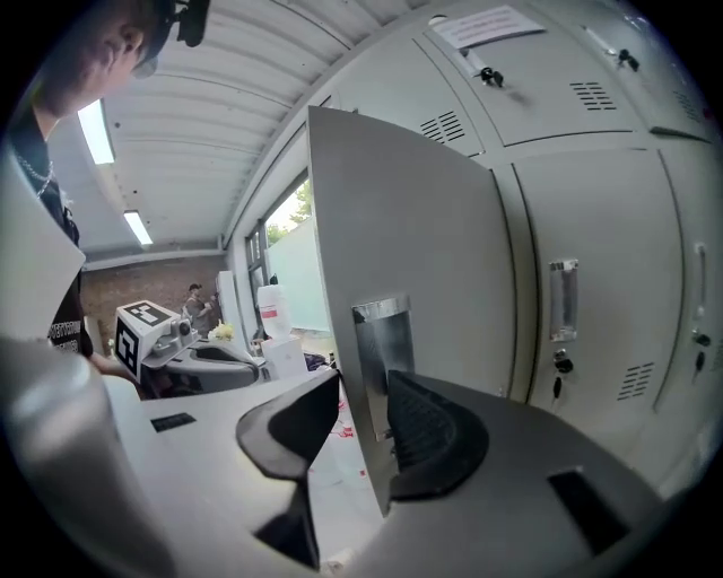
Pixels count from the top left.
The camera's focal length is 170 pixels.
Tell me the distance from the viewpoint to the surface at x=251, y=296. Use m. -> 3.236 m
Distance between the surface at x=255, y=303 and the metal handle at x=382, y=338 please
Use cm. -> 386.8 cm
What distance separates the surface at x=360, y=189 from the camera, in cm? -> 10.3 cm
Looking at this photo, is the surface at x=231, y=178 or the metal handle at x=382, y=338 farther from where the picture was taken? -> the surface at x=231, y=178
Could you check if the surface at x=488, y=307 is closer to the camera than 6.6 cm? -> nope
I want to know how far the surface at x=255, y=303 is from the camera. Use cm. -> 323.0 cm
